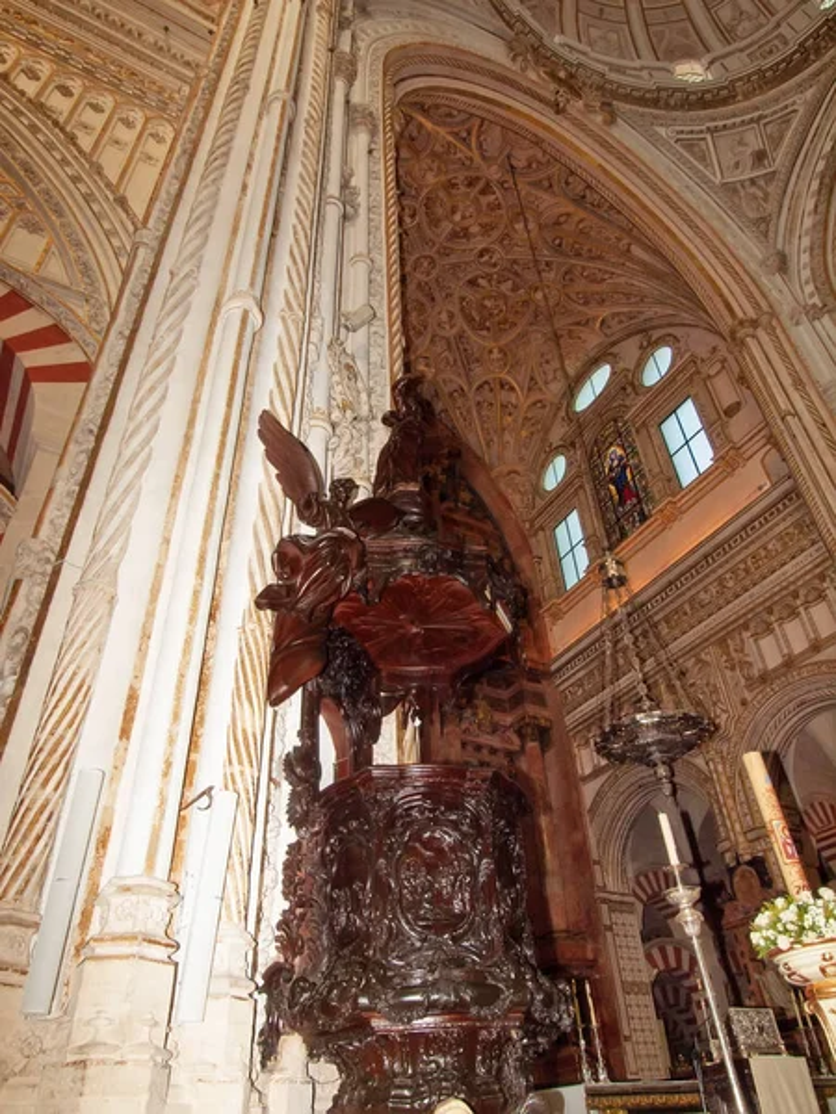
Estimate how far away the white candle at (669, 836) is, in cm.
284.2
